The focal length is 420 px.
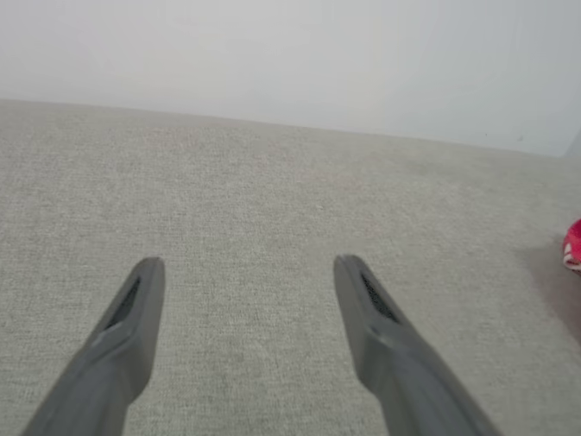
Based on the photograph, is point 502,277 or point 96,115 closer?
point 502,277

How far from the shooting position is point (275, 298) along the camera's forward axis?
0.746 feet

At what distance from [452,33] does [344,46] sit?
0.516ft

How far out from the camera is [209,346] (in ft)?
0.647

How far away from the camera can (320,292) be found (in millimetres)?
237

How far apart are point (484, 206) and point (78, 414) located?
1.132ft

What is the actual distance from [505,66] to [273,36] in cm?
36.3

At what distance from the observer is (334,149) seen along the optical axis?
1.297 ft

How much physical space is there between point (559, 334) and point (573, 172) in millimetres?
286

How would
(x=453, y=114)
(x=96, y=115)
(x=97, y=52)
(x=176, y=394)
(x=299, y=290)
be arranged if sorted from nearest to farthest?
(x=176, y=394), (x=299, y=290), (x=96, y=115), (x=97, y=52), (x=453, y=114)

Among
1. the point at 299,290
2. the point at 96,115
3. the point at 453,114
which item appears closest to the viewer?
the point at 299,290

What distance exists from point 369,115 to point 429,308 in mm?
463

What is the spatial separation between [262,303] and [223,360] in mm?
39

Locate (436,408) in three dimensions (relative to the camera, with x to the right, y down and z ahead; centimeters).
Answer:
(2.2, 2.9, 6.8)

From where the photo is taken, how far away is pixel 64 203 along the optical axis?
0.255 m

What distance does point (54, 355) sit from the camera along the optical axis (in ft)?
0.584

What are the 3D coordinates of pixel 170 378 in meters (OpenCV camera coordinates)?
(-0.052, 0.069, 0.182)

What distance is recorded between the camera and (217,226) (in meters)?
0.263

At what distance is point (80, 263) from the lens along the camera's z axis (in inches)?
8.65

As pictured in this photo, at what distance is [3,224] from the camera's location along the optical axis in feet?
0.759

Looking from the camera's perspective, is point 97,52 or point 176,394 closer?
point 176,394

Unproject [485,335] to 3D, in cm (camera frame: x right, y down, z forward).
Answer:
(10.4, 6.2, 24.0)

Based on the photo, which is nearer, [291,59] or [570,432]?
[570,432]
